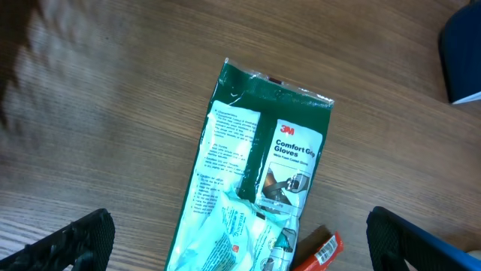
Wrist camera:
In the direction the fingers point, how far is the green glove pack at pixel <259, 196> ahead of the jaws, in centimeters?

13.0

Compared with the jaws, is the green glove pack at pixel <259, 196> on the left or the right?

right

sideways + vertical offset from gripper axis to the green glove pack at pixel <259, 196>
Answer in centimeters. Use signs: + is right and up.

1.9, -9.7

